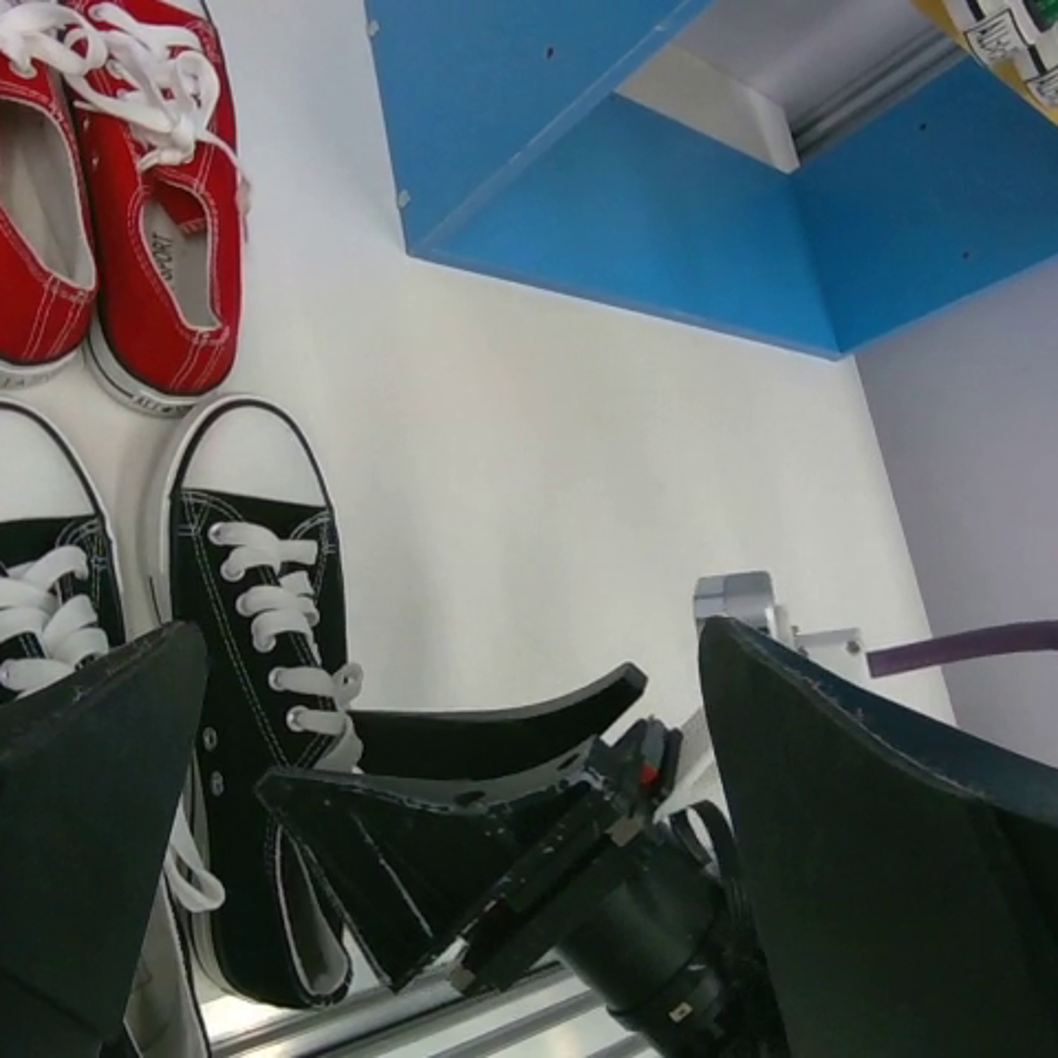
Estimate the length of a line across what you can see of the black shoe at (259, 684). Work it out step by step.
Actual size ≈ 24.2 cm
Edge pixels: (233, 396), (290, 1007)
Size in the image = √((290 − 233)² + (1007 − 396)²) = 614 px
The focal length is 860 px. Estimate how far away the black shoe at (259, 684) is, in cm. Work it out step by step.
Distance from the camera = focal length × actual size ÷ size in the image = 860 × 24.2 ÷ 614 = 33.9 cm
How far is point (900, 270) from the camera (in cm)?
77.1
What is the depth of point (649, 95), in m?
0.754
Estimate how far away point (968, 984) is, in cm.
7.1
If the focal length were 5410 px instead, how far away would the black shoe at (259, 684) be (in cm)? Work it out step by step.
Distance from the camera = focal length × actual size ÷ size in the image = 5410 × 24.2 ÷ 614 = 213.2 cm
